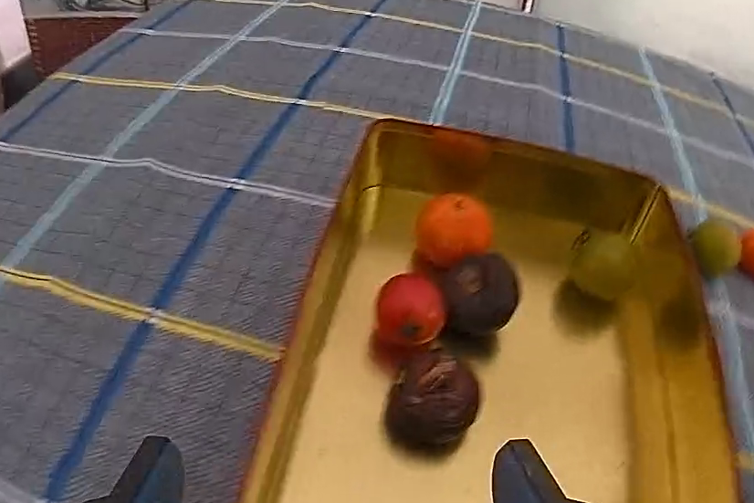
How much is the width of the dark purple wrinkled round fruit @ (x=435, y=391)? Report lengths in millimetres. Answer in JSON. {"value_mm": 36}
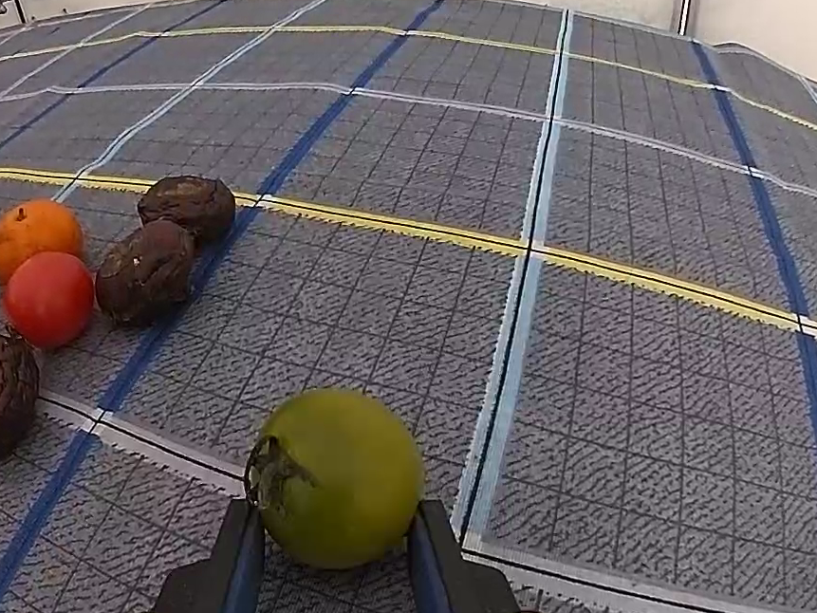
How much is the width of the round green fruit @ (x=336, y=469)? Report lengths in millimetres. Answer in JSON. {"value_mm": 34}
